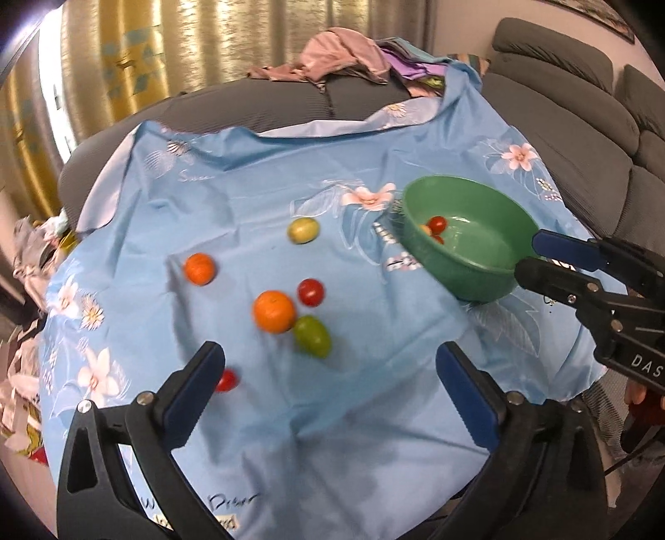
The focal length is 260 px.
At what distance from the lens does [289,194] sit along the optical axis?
43.3 centimetres

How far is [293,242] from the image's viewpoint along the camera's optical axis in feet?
1.185

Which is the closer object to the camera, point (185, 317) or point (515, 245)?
point (185, 317)

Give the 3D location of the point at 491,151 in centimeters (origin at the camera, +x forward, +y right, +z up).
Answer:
(59.6, 47.4, 35.9)

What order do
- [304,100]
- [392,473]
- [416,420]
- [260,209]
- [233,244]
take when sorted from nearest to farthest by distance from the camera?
[392,473] → [416,420] → [233,244] → [260,209] → [304,100]

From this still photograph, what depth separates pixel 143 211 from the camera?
0.409 metres

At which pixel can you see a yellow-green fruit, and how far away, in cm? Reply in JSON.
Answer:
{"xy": [304, 229], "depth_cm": 34.3}

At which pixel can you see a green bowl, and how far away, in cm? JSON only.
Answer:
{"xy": [469, 270], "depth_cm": 23.3}

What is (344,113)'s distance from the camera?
1.984 ft

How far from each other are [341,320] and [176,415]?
225 mm

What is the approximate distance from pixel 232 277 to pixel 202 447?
215 millimetres

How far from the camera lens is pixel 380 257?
318 mm

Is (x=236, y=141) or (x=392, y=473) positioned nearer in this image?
(x=392, y=473)

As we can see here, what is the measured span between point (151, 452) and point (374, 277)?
0.295 meters

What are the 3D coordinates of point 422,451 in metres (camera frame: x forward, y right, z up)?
(0.171, 0.077, -0.156)

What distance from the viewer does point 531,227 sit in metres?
0.279

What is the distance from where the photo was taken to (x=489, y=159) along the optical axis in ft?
1.936

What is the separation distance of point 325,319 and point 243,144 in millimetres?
459

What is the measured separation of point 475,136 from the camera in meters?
0.626

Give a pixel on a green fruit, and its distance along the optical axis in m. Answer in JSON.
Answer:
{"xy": [312, 337], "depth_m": 0.236}
